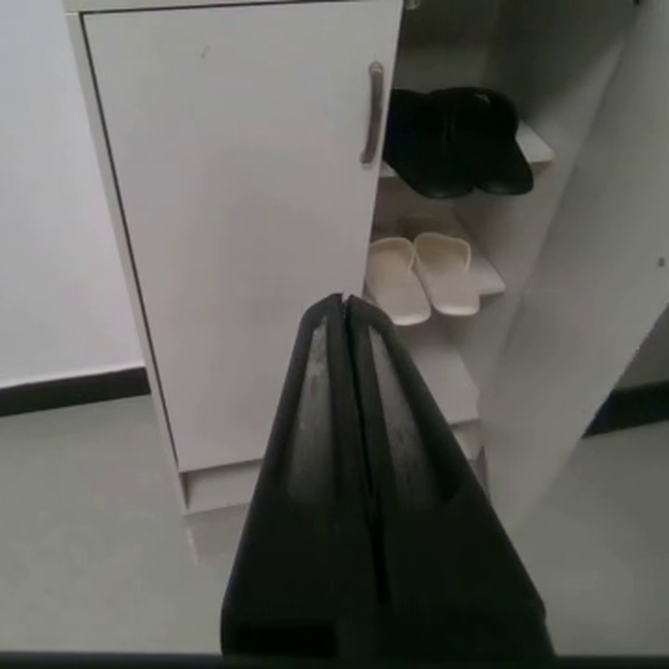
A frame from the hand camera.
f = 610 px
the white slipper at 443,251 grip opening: 7.8 cm.
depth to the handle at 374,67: 57.5 cm.
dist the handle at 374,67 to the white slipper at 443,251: 46.2 cm.
